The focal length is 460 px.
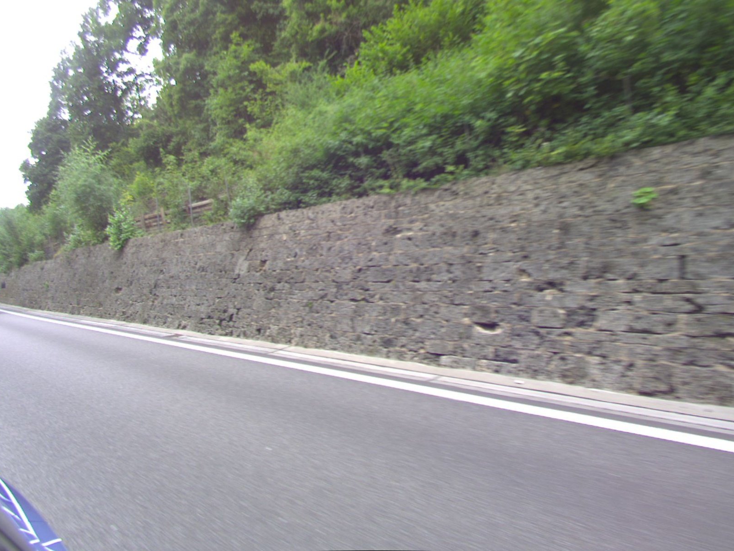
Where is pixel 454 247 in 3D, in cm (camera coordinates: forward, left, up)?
(756, -145, 46)

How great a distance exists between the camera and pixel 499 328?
677cm

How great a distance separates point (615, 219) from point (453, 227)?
2.50m

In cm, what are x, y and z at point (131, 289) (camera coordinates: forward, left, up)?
(1658, 839, -49)

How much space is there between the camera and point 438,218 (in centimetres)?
790

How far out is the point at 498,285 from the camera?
6865 mm

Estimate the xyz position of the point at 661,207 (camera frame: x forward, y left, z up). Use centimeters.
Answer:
(565, -370, 83)

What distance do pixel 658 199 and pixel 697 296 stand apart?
1279 mm

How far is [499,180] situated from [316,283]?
4310 mm

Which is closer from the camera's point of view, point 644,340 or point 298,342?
point 644,340

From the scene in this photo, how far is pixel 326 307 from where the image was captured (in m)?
9.31

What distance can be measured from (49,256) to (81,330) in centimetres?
1981

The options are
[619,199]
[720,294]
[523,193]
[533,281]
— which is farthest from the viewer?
[523,193]

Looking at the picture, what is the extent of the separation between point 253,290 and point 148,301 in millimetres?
5962

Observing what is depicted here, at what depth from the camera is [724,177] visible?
17.1 feet

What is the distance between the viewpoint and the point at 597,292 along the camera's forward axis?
5.93 m

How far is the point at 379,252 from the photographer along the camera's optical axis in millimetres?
8665

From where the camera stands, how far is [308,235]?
406 inches

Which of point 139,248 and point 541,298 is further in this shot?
point 139,248

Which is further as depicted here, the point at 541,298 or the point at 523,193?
the point at 523,193

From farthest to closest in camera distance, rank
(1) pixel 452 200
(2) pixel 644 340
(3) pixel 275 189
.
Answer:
(3) pixel 275 189 > (1) pixel 452 200 > (2) pixel 644 340

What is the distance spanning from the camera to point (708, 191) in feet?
17.4

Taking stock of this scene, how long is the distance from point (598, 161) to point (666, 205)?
3.59ft
